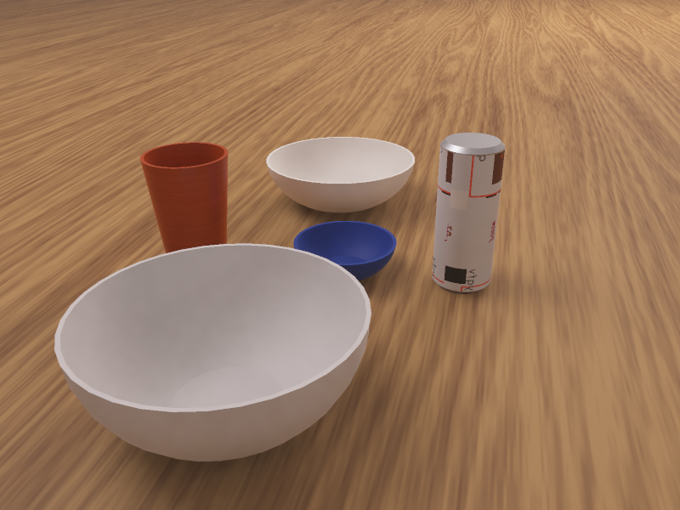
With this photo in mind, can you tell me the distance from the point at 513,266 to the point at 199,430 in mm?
384

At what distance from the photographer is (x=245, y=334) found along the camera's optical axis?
1.581ft

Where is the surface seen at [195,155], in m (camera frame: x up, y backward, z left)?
(0.095, -0.604, 0.137)

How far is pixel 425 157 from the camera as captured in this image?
2.988 ft

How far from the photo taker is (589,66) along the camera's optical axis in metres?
1.52

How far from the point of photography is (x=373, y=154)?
0.81 meters

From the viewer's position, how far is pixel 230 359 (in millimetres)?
470

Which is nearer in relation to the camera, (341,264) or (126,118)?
(341,264)

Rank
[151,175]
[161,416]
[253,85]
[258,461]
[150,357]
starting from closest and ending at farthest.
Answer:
[161,416] → [258,461] → [150,357] → [151,175] → [253,85]

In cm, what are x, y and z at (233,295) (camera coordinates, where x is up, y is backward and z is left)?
(-3.1, -48.8, 8.2)

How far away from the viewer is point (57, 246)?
659mm

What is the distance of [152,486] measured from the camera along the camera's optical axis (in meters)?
0.37

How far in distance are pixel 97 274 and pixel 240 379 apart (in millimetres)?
232

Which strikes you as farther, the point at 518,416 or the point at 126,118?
the point at 126,118

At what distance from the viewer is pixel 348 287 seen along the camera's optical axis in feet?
1.44

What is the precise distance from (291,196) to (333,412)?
337mm

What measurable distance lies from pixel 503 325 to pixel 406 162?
0.30 meters
